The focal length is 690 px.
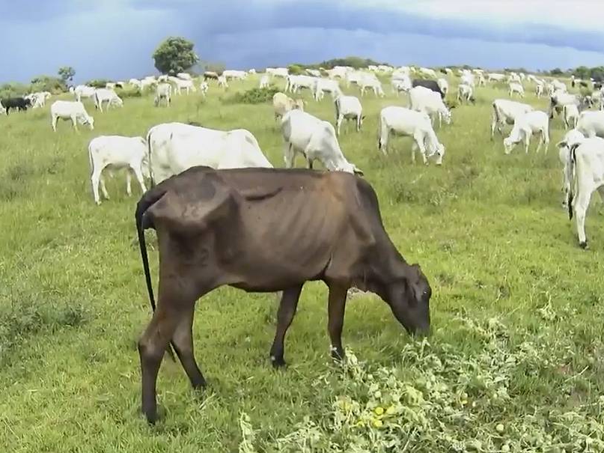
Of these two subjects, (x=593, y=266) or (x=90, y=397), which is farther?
(x=593, y=266)

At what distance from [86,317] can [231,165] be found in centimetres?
334

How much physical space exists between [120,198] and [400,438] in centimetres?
971

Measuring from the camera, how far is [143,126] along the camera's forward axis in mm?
21612

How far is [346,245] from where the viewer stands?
19.3ft

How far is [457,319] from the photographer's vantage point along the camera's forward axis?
22.7 feet

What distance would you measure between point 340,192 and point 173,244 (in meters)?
1.53

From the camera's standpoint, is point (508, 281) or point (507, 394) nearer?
point (507, 394)

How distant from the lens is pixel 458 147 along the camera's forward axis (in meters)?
17.0

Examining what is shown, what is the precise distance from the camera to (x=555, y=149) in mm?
17089

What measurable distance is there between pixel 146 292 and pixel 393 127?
9161mm

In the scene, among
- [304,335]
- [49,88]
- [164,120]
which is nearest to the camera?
[304,335]

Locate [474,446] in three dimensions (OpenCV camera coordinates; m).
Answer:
(1.10, 1.41, 4.45)

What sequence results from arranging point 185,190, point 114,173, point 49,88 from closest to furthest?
point 185,190 < point 114,173 < point 49,88

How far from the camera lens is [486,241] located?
9923 millimetres

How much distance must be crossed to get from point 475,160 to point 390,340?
9278 millimetres

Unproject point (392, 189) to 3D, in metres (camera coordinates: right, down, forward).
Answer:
(1.60, -0.66, 12.32)

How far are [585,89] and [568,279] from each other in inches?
1397

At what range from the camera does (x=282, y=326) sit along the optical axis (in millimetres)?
6338

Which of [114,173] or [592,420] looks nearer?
[592,420]

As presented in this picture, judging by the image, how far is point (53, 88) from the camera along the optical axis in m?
48.6

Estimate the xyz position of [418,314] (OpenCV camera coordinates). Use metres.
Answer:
(1.10, 0.84, 6.59)

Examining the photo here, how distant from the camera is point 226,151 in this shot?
1019cm
